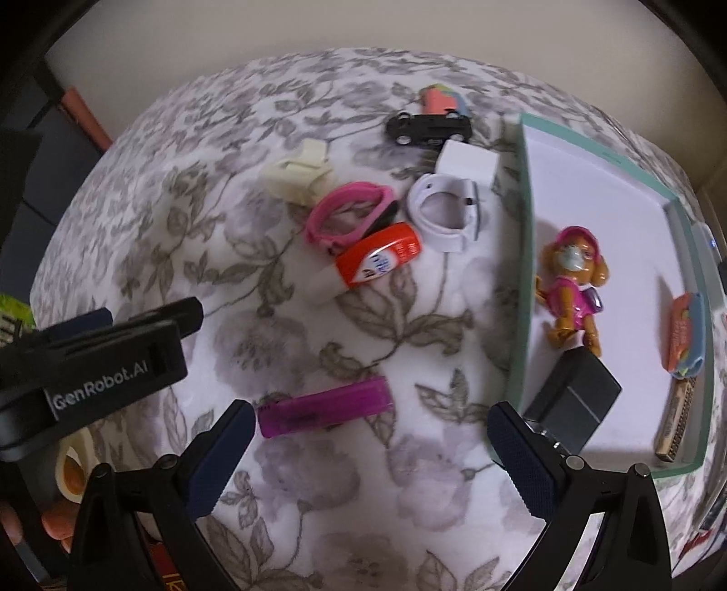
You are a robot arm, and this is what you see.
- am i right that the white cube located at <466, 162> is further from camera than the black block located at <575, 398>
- yes
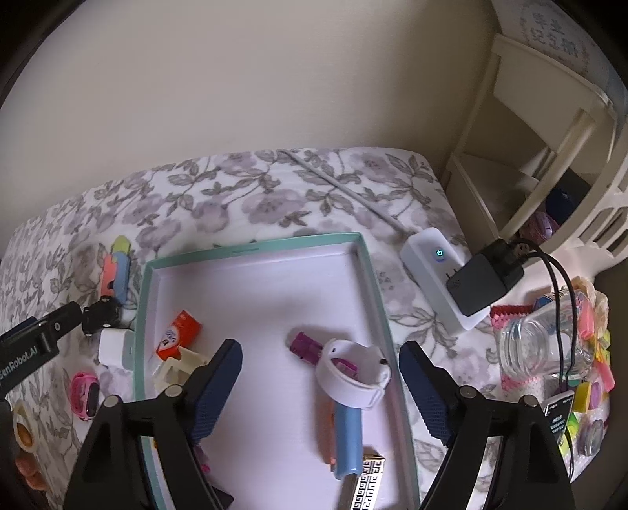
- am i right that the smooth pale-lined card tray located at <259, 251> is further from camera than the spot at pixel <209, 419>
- yes
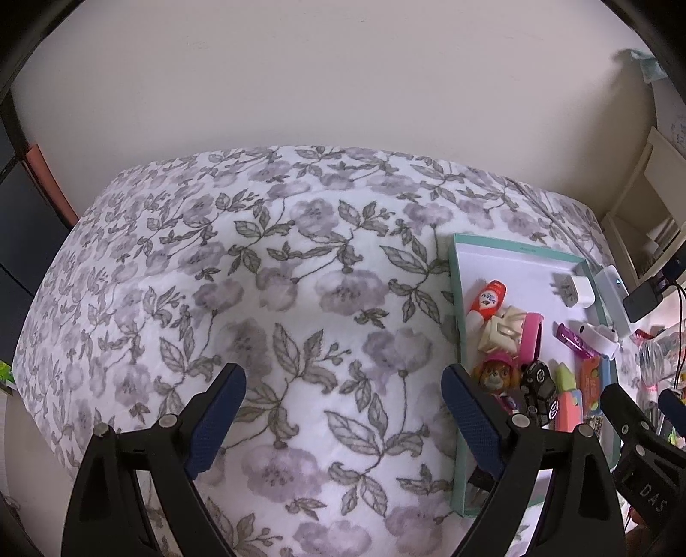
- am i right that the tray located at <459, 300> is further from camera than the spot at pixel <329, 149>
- no
